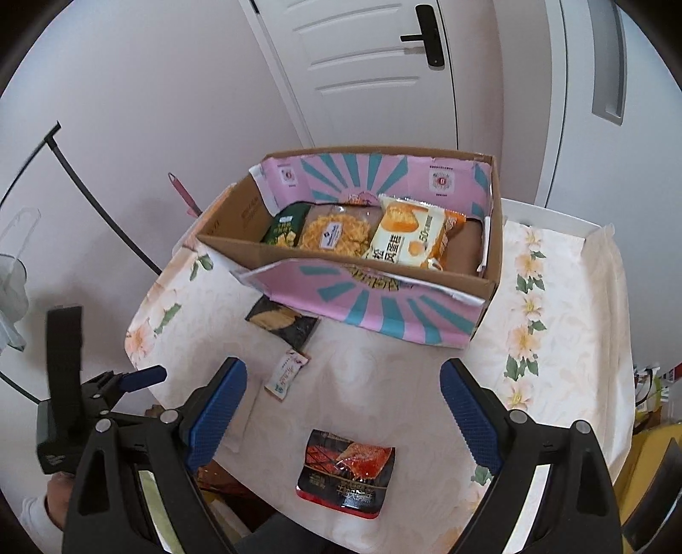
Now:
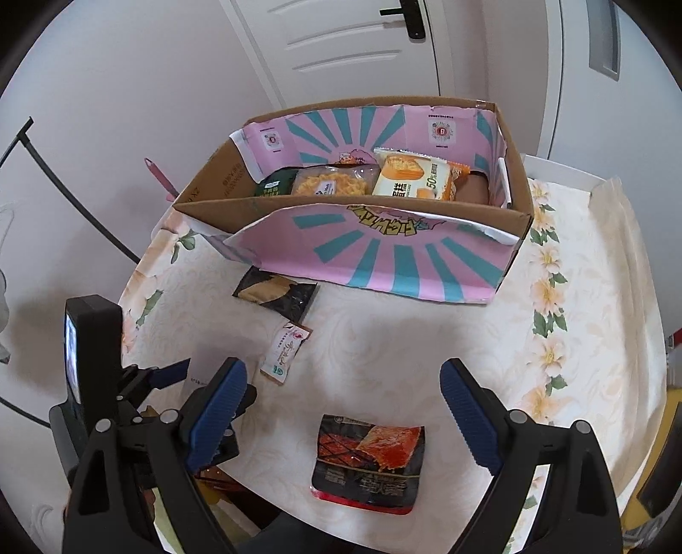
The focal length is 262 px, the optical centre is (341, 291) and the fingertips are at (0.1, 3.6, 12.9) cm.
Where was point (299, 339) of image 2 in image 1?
[299, 365]
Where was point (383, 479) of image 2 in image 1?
[355, 487]
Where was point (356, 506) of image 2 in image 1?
[332, 507]
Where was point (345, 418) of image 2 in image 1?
[329, 434]
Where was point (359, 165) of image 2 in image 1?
[366, 207]
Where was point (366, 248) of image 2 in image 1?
[358, 296]
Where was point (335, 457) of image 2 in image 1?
[318, 465]
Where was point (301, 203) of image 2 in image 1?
[306, 257]
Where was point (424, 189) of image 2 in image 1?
[416, 242]
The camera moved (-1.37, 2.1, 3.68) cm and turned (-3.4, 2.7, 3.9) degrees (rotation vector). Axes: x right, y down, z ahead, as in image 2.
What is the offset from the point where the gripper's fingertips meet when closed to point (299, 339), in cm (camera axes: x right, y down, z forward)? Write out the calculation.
Same point in image 1: (299, 365)
Lens distortion: too large to triangulate
Depth ≈ 22.4 cm
Right of the camera = (x − centre x) × depth / focal length = (299 − 341) × 22.4 / 262 = -3.6 cm
Down from the camera = (y − centre y) × depth / focal length = (339 − 291) × 22.4 / 262 = 4.1 cm
From the fingertips = (right, down, depth) − fingertips = (-3.6, 4.1, 22.4) − (0.1, 3.6, 12.9) = (-3.7, 0.5, 9.5) cm
If I closed now, would that point be between the fingertips? no
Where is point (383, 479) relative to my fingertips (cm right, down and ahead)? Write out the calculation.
Same point in image 1: (355, 487)
Lens distortion: noticeable, but triangulation still works here
With the camera's turn undone = (355, 487) rotated by (3.4, -2.7, -3.9) degrees = (355, 462)
Shift in x = 355 − 383 = -28 px
Pixels from centre = 355 − 341 = 14 px
Depth = (focal length × move right − pixels from centre × move ahead) / shift = (262 × (-1.37) − 14 × 3.68) / (-28) = (-358.94 − 51.52) / (-28) = -410.46 / (-28) = 14.7 cm
Right of the camera ≈ 2.9 cm
Down from the camera ≈ 13.2 cm
From the fingertips = (right, down, depth) − fingertips = (2.9, 13.2, 14.7) − (0.1, 3.6, 12.9) = (2.8, 9.6, 1.8) cm
If I closed now, would that point be between the fingertips? no
